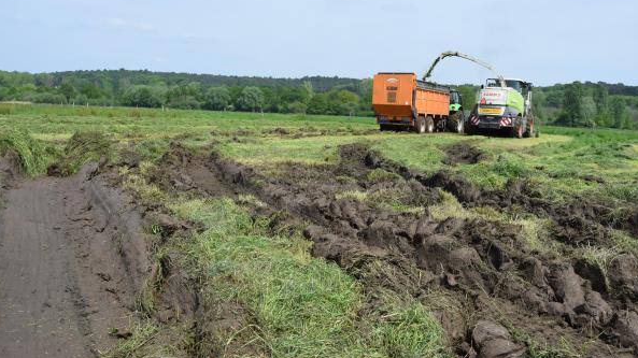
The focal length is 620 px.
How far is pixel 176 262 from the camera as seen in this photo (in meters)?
7.27

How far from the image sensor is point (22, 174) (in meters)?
15.9

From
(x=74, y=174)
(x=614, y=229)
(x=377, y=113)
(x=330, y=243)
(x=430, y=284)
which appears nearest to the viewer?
(x=430, y=284)

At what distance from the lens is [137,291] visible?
23.9 ft

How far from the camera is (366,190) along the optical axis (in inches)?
521

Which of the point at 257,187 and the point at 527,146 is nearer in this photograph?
the point at 257,187

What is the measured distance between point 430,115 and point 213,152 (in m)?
16.8

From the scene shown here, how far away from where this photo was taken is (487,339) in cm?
509

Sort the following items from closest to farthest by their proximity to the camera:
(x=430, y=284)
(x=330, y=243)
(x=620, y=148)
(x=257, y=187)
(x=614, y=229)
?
(x=430, y=284) < (x=330, y=243) < (x=614, y=229) < (x=257, y=187) < (x=620, y=148)

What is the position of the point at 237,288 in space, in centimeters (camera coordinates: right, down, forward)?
(-80, 108, 607)

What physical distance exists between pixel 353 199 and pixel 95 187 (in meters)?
5.67

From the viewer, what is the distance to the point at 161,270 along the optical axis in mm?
7364

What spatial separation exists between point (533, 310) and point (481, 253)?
1.42 metres

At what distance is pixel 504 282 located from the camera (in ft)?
21.3

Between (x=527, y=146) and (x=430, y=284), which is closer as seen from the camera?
(x=430, y=284)

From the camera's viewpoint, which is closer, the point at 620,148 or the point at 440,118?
the point at 620,148

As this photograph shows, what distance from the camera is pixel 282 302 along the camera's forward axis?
18.8 ft

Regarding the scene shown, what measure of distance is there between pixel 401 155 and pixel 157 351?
14.3 meters

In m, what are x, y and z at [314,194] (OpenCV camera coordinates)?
(-0.08, 0.30, 12.14)

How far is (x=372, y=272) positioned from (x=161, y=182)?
25.3ft

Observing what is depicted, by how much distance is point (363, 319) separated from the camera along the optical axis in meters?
5.44

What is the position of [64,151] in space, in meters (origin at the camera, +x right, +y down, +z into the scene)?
(-7.69, -0.84, 18.71)

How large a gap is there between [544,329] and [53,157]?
618 inches
